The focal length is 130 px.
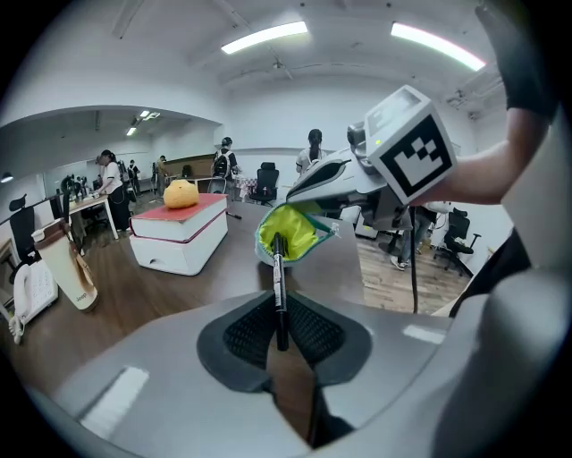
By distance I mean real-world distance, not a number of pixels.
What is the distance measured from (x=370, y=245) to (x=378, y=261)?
0.48 meters

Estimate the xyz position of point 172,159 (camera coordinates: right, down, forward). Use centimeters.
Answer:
(-412.3, -250.6, 385.3)

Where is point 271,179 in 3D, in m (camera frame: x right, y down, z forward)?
(-0.267, -1.101, 3.005)

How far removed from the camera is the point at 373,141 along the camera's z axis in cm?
8.2

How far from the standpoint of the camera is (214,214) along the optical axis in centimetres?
37.0

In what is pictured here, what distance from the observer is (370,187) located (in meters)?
0.10

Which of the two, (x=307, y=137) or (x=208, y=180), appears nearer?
(x=307, y=137)

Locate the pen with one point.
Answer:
(280,288)

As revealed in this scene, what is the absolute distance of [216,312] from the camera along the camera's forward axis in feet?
0.22

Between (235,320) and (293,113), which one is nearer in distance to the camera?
(235,320)

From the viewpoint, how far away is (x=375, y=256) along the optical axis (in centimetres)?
177.9

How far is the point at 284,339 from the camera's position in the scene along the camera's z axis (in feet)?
0.31

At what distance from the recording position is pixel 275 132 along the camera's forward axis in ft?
8.52

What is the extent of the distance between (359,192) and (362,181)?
1.4cm

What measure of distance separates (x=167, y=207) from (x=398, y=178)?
467mm

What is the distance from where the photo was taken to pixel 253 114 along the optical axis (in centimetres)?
255.9

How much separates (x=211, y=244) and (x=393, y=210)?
15.73 inches
